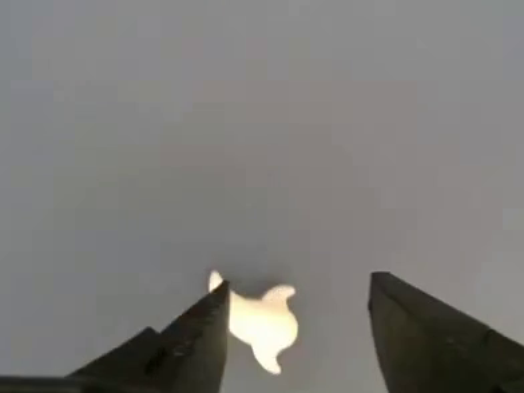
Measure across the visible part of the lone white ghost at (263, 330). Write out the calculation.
Actual span ≈ 2.5 cm
Opposite edges: (261, 298), (267, 370)
Apparent span = √((267 - 261)² + (370 - 298)²) = 72 px
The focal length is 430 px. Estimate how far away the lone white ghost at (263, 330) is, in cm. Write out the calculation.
Distance from the camera = focal length · actual span / apparent span = 430 · 2.5 / 72 = 14.9 cm
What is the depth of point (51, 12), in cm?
12.9
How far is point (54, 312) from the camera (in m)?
0.133
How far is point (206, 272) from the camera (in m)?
0.143
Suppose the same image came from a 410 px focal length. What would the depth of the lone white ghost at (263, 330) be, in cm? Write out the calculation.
Distance from the camera = focal length · actual span / apparent span = 410 · 2.5 / 72 = 14.2 cm
